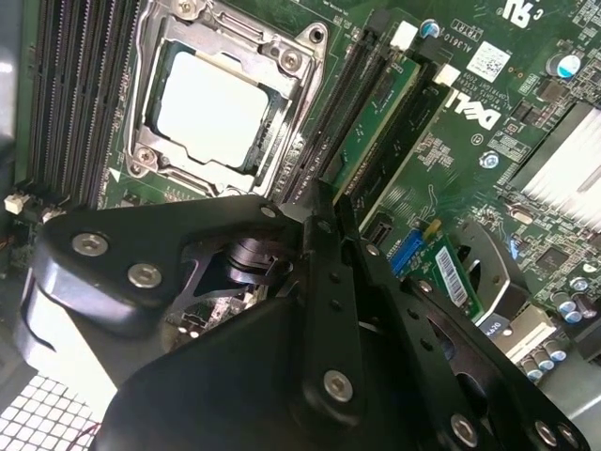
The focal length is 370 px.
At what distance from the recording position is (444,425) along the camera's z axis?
65 millimetres

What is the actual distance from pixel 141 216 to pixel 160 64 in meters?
0.099

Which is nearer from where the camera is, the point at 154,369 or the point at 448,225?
the point at 154,369

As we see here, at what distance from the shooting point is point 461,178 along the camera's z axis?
0.567 feet

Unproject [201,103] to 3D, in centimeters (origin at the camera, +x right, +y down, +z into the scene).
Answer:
(-4.3, -5.2, 16.2)

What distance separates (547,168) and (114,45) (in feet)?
0.626

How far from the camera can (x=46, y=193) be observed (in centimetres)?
19.5

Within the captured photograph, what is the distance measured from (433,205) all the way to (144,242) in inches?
5.57

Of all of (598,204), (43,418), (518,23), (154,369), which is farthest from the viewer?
(43,418)

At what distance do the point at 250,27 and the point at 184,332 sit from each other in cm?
17.2

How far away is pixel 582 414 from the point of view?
0.198 metres

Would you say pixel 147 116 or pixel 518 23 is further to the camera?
pixel 147 116

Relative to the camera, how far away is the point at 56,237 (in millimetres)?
71

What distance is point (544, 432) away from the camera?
8.0 centimetres

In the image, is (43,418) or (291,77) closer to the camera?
(291,77)

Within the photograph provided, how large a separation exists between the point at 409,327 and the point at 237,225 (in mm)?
53

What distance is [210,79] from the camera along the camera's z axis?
157 mm

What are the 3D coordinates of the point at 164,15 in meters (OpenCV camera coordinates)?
(-0.054, -0.083, 0.148)

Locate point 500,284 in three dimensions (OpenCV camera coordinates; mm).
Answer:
(67, 20, 123)

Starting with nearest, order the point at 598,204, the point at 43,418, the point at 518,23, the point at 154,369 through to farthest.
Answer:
the point at 154,369 → the point at 518,23 → the point at 598,204 → the point at 43,418

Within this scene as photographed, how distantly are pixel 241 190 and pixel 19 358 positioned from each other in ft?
0.506

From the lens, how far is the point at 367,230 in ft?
0.616

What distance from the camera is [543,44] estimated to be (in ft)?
0.470
